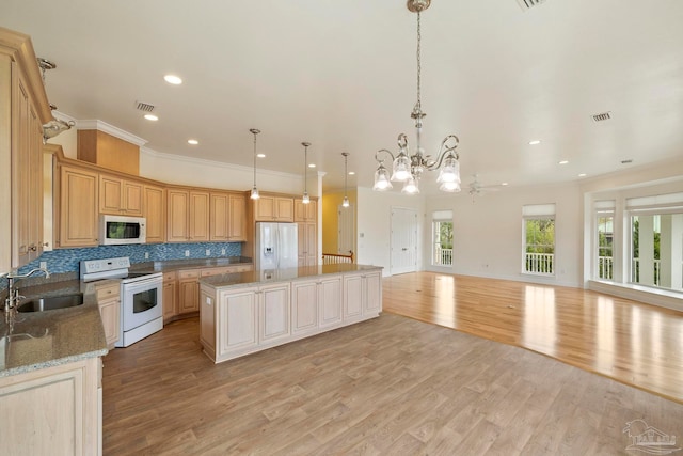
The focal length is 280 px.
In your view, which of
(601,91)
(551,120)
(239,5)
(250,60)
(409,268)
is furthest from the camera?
(409,268)

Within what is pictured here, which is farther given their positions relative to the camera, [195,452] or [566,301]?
[566,301]

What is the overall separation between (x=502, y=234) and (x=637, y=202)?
3137 millimetres

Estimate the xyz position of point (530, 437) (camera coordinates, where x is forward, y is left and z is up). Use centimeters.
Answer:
(210, -140, -155)

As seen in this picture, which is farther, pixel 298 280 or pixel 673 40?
pixel 298 280

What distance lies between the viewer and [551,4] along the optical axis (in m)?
1.76

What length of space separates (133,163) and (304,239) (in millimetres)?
3419

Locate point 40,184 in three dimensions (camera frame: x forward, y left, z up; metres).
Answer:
(2.04, 2.17, 0.31)

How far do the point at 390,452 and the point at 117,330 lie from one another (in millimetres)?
3541

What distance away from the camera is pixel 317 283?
4.06m

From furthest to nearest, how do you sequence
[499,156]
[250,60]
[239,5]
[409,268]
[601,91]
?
[409,268], [499,156], [601,91], [250,60], [239,5]

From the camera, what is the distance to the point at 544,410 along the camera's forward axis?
241 cm

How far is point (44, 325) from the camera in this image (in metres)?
1.90

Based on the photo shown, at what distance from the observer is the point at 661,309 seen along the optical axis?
5566 millimetres

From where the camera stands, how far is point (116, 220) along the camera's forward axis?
12.6 feet

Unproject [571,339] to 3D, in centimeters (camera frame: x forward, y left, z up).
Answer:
(397, -322, -155)

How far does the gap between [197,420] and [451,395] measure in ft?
7.21

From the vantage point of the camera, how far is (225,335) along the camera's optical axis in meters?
3.24

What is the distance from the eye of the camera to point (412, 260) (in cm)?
1038

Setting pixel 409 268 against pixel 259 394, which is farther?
pixel 409 268

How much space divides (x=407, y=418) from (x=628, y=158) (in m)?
6.29

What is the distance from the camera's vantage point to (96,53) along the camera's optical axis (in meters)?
2.30

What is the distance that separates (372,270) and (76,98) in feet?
14.3
